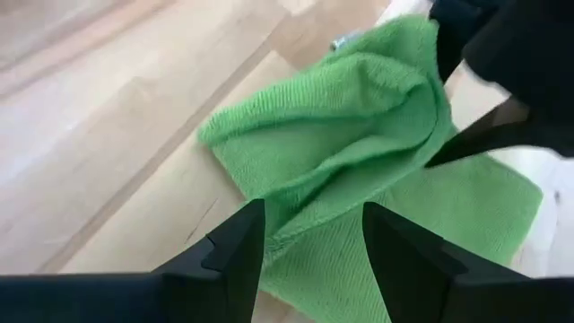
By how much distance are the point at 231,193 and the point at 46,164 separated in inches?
3.51

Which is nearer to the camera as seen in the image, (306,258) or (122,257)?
(122,257)

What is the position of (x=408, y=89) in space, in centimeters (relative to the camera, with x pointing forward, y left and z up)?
(15.2, -6.4, 3.8)

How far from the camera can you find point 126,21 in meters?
0.168

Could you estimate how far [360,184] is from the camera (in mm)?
158

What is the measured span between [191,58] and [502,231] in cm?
23.1

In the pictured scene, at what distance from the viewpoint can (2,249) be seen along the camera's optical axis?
123mm

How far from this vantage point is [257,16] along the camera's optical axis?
0.653ft

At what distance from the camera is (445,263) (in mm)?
63

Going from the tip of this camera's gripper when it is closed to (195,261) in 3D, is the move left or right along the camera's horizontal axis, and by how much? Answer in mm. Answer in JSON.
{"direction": "left", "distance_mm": 30}

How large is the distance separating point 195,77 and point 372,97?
104mm

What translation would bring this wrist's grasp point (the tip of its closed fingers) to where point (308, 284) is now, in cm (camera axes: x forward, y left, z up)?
(4.7, -0.1, -4.8)

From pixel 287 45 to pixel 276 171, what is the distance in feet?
0.311

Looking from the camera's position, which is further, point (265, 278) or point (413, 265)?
point (265, 278)

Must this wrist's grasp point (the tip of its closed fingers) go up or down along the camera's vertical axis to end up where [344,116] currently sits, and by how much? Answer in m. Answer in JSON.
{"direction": "up", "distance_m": 0.045}

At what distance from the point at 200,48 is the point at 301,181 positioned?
0.104 meters

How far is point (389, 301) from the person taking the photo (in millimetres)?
84

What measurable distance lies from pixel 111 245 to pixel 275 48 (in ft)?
0.497

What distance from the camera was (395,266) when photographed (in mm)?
80

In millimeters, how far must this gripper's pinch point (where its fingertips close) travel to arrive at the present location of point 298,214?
48

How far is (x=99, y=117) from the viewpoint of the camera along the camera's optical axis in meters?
0.149

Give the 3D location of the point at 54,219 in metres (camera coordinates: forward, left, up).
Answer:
(0.132, 0.107, -0.026)

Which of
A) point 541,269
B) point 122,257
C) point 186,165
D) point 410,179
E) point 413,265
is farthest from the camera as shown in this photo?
point 541,269

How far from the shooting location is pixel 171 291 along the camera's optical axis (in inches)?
1.41

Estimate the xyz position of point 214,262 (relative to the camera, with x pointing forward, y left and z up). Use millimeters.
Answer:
(61, 15, -21)

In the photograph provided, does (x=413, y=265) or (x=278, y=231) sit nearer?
(x=413, y=265)

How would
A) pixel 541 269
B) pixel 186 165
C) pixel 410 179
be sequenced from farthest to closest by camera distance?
pixel 541 269, pixel 410 179, pixel 186 165
